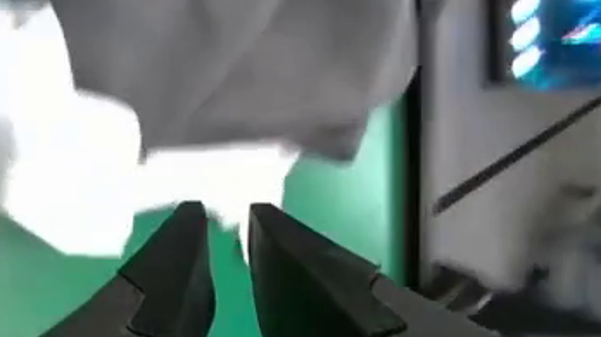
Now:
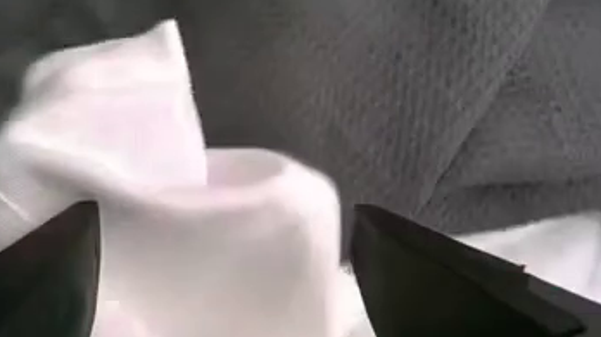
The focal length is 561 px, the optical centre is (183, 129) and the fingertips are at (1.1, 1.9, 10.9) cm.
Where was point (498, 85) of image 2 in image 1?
[228, 70]
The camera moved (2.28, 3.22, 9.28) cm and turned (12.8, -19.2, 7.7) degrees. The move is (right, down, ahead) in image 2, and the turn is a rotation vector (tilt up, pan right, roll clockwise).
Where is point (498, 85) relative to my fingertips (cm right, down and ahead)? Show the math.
In image 1: (228, 70)
Lens distortion: small
Without the rotation = (228, 70) rotated by (-12.8, 19.2, -7.7) degrees = (430, 177)
Parallax in y = 177 - 85 = 92 px
Pixels from centre = 177 - 129 = 48 px
Depth = (focal length * move down - pixels from centre * move ahead) / parallax = (561 * 3.22 - 48 * 9.28) / 92 = (1806.42 - 445.44) / 92 = 1360.98 / 92 = 14.8 cm
Right of the camera = (x - centre x) * depth / focal length = (498 - 183) * 14.8 / 561 = 8.3 cm
Down from the camera = (y - centre y) * depth / focal length = (85 - 129) * 14.8 / 561 = -1.2 cm
Offset = (right, down, depth) - fingertips = (8.3, -1.2, 14.8) - (1.1, 1.9, 10.9) = (7.2, -3.1, 3.9) cm
Is that point where the fingertips would close? no
